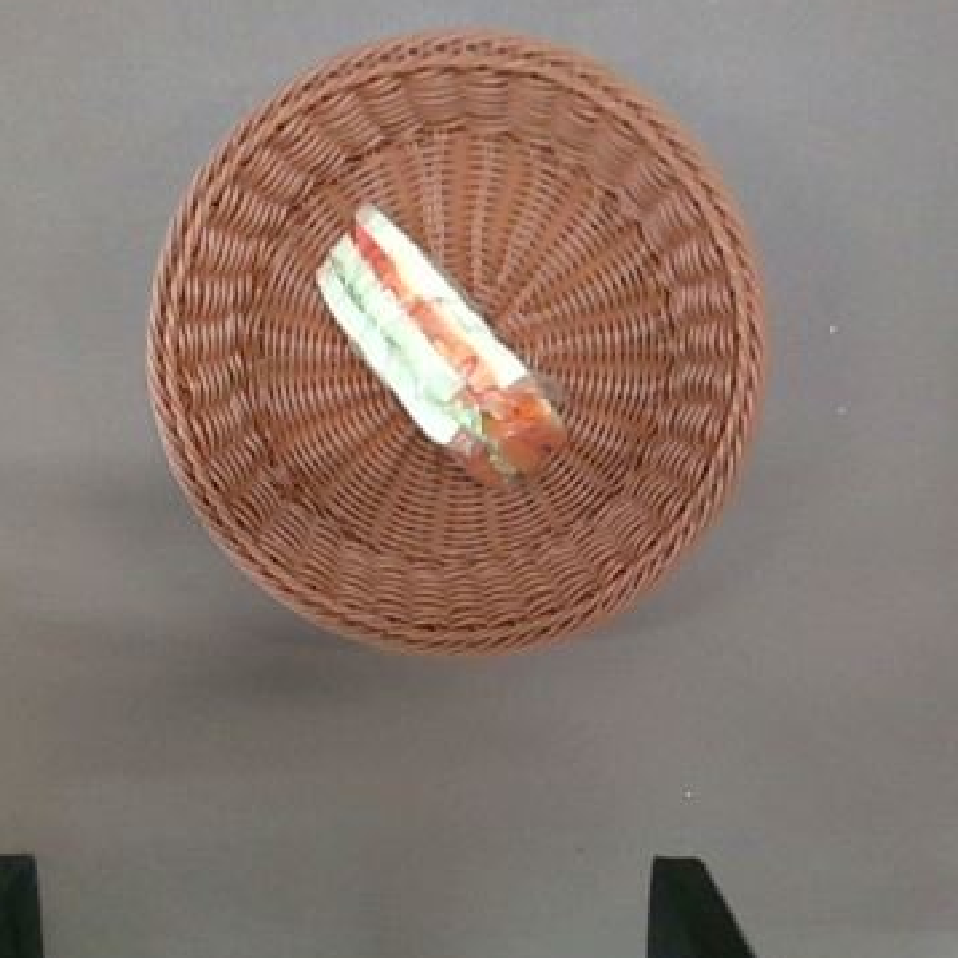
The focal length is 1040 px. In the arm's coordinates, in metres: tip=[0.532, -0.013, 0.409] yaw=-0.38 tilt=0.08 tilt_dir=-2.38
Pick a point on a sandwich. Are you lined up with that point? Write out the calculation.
Sandwich: pixel (440, 381)
Spot straight below the gripper: (427, 461)
Gap right in the picture ≈ 0.009 m
Gap up in the picture ≈ 0.051 m
Picture right, in the arm's axes = (cos(yaw), sin(yaw)) = (cos(-0.38), sin(-0.38)) = (0.929, -0.371)
Picture up, in the arm's axes = (-sin(yaw), cos(yaw)) = (0.371, 0.929)
Move = gap right · picture right + gap up · picture up = 0.009 · (0.929, -0.371) + 0.051 · (0.371, 0.929) = (0.027, 0.044) m
Target = tip + move = (0.532, -0.013) + (0.027, 0.044) = (0.559, 0.031) m
Distance to move = √(0.027² + 0.044²) = 0.052 m
Lined up (within 0.02 m)? 0.052 ≥ 0.02, so no
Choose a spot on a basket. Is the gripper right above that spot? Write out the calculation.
Basket: pixel (268, 512)
Spot straight below the gripper: (427, 461)
Gap right in the picture ≈ -0.083 m
Gap up in the picture ≈ -0.024 m
Picture right, in the arm's axes = (cos(yaw), sin(yaw)) = (cos(-0.38), sin(-0.38)) = (0.929, -0.371)
Picture up, in the arm's axes = (-sin(yaw), cos(yaw)) = (0.371, 0.929)
Move = gap right · picture right + gap up · picture up = -0.083 · (0.929, -0.371) + (-0.024) · (0.371, 0.929) = (-0.086, 0.008) m
Target = tip + move = (0.532, -0.013) + (-0.086, 0.008) = (0.446, -0.005) m
Distance to move = √((-0.086)² + 0.008²) = 0.086 m
Lined up (within 0.02 m)? 0.086 ≥ 0.02, so no
